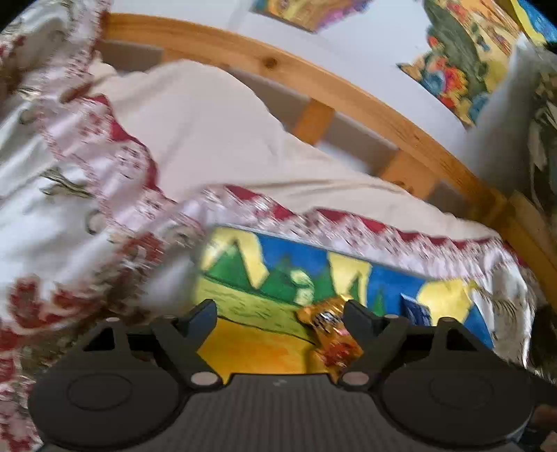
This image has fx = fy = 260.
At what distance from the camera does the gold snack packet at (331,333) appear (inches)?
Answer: 7.9
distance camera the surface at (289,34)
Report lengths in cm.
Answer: 33.9
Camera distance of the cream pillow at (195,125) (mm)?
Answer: 286
